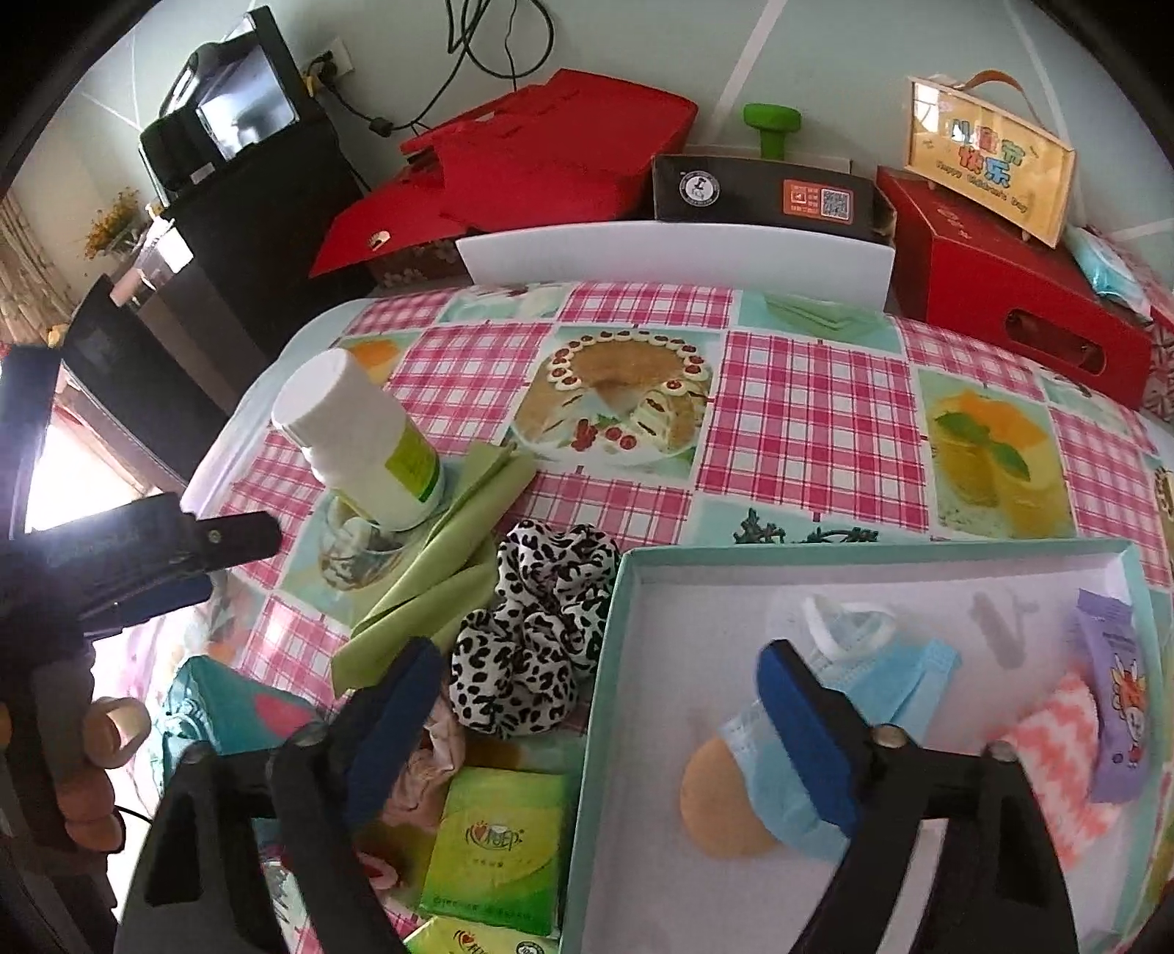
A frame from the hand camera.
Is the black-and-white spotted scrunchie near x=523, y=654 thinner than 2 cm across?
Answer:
No
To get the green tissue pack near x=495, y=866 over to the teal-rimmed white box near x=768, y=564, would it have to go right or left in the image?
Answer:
right
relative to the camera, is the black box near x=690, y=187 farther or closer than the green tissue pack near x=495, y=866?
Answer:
farther
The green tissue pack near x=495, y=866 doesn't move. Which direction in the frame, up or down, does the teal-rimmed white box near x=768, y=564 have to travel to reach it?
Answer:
down
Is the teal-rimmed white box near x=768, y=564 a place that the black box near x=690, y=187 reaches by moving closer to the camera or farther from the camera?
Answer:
closer
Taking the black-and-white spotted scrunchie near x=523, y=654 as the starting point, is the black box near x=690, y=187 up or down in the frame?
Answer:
up
